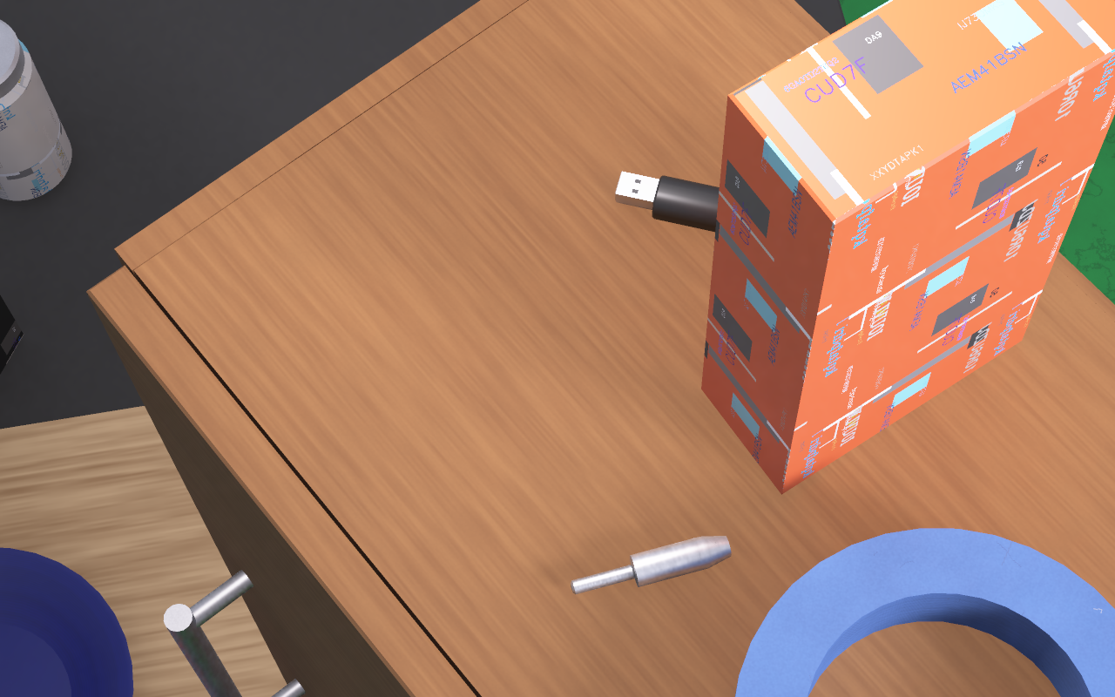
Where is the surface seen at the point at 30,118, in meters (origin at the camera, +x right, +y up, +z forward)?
(-0.306, 0.134, 1.194)

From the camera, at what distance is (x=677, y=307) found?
2.003 feet

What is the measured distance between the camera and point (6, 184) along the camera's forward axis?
4.056 ft

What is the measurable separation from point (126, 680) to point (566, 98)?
0.576m

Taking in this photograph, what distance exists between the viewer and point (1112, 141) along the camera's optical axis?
2.130 metres

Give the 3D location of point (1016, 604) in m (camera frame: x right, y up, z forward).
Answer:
(0.121, -0.068, 0.543)

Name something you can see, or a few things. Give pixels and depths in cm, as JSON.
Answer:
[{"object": "box", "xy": [895, 213], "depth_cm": 45.7}]

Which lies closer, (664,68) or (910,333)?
(910,333)

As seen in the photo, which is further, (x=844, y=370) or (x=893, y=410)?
(x=893, y=410)

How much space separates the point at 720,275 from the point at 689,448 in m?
0.080

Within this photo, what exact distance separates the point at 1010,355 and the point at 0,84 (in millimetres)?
727

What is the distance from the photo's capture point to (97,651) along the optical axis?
1119 millimetres

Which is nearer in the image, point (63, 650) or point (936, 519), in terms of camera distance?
point (936, 519)

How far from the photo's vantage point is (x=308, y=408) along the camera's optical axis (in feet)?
1.967

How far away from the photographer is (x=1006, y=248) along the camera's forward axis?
524mm

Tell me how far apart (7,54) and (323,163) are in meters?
0.588

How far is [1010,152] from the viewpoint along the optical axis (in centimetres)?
46.9

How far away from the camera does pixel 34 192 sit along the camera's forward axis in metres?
1.249
